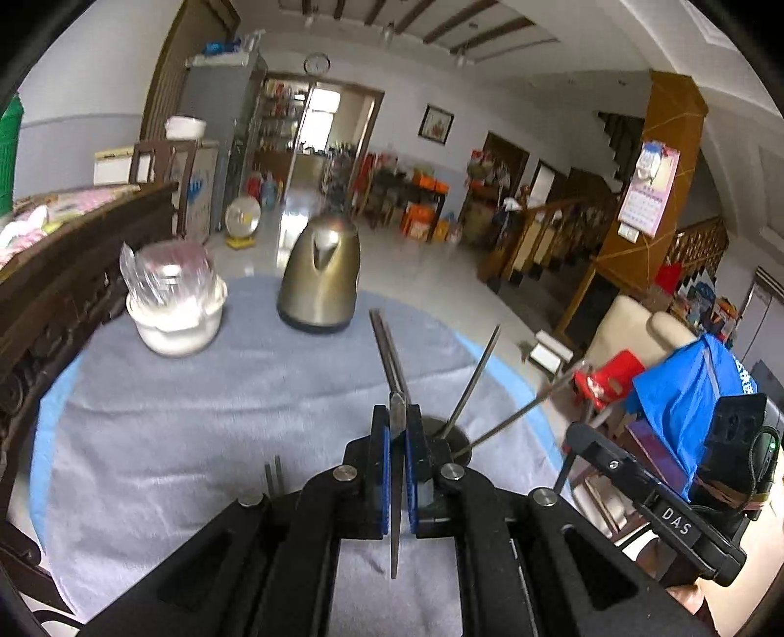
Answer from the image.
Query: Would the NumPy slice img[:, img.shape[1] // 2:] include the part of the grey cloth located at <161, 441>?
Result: No
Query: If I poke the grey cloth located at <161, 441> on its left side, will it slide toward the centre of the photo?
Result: Yes
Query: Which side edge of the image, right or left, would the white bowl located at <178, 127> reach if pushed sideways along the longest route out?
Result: Right
